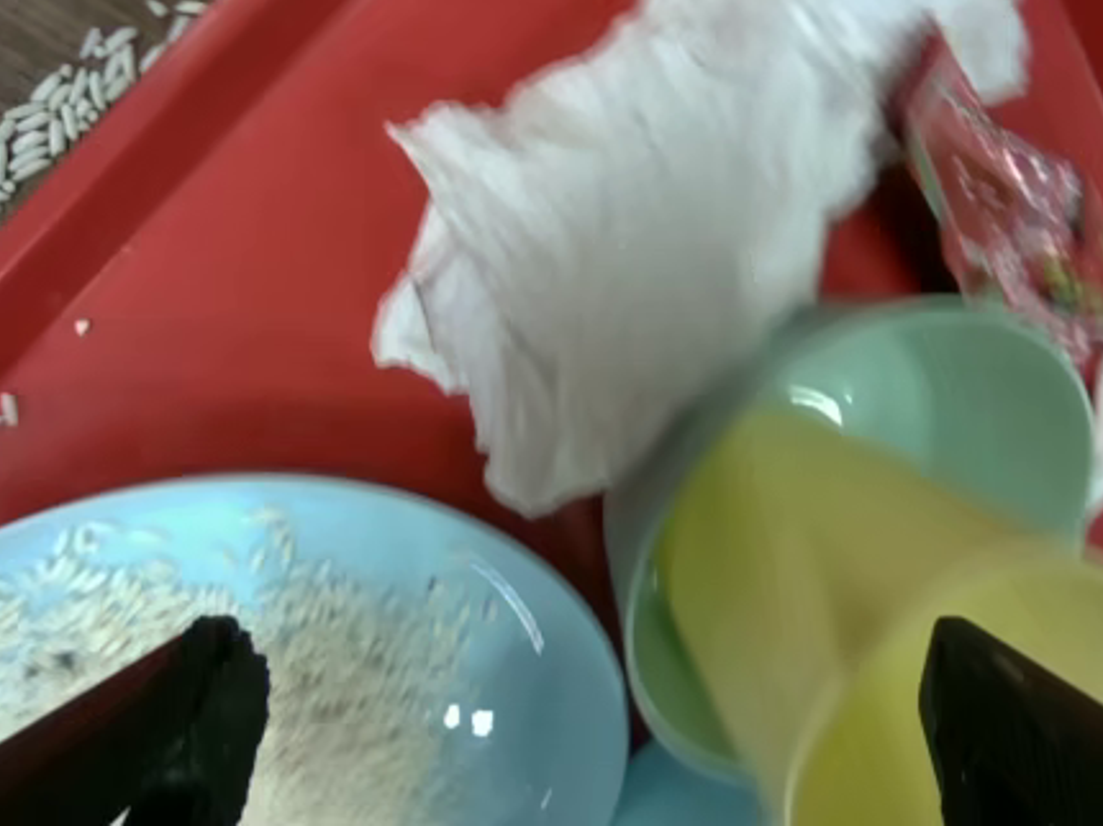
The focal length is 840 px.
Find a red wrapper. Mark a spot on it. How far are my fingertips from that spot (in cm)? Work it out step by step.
Where the fingertips would meet: pixel (586, 660), depth ≈ 9.5 cm
Red wrapper: pixel (1017, 206), depth ≈ 19.6 cm
Forward = object depth - fingertip depth = 19.6 - 9.5 = 10.1 cm
Right of the fingertips ≈ 10.1 cm
Down from the fingertips ≈ -7.1 cm
Distance = √(forward² + right² + down²) = √(10.1² + 10.1² + (-7.1)²) = 16.0 cm
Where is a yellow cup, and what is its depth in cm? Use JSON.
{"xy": [824, 552], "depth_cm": 14.1}
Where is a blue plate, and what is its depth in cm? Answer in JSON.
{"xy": [527, 722], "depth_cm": 21.7}
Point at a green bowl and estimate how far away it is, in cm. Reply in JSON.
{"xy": [937, 380], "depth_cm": 21.0}
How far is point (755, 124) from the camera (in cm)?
14.7
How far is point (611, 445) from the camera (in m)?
0.15
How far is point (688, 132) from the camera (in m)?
0.14
